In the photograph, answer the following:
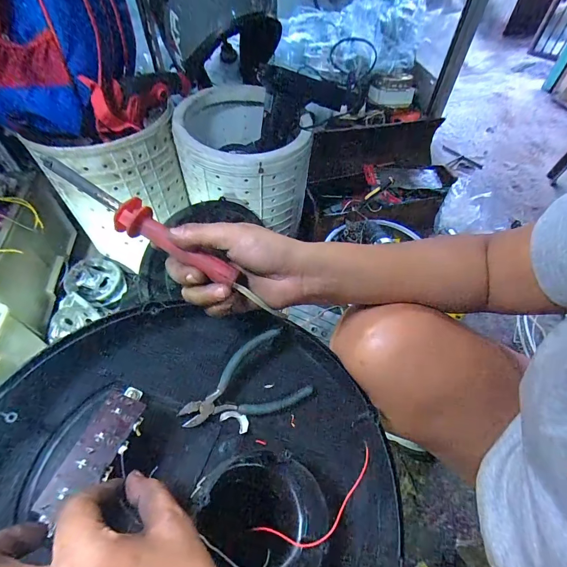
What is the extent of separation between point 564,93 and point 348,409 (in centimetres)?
194.8

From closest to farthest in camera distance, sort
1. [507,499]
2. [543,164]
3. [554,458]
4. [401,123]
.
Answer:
[554,458] → [507,499] → [401,123] → [543,164]

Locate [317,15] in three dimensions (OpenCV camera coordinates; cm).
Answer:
(9.5, -71.5, 89.6)

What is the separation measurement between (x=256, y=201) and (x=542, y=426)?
1.927 ft

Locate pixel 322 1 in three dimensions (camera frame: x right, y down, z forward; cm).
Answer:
(10.9, -75.7, 90.0)

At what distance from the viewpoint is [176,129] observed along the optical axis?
643 millimetres

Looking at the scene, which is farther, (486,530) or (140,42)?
(140,42)

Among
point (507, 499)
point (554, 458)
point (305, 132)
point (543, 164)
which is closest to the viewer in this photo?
point (554, 458)

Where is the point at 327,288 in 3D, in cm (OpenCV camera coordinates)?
(3.9, 0.5, 28.5)

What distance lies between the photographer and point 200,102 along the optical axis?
72.8cm

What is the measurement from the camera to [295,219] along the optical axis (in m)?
0.815

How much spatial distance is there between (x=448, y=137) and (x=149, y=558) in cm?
158.6

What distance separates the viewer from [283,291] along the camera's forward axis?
27.7 centimetres

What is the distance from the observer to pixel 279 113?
0.680 m

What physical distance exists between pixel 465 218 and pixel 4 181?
1056mm

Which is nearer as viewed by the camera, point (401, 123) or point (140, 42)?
point (140, 42)

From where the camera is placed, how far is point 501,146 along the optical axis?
1322 millimetres

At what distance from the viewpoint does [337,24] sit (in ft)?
3.041

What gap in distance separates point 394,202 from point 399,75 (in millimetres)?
359

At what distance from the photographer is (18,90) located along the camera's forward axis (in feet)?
1.715

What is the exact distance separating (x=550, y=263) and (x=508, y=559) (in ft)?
0.844

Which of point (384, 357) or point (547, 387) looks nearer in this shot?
point (547, 387)

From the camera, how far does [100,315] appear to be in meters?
0.711
